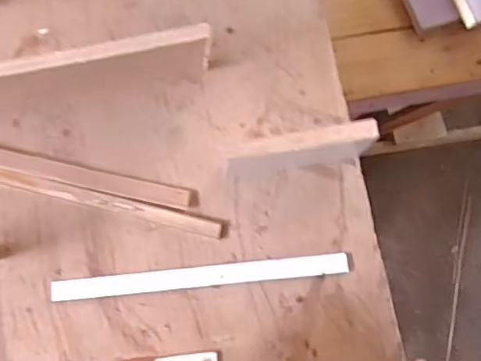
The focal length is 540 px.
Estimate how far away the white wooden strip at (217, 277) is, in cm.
57.2
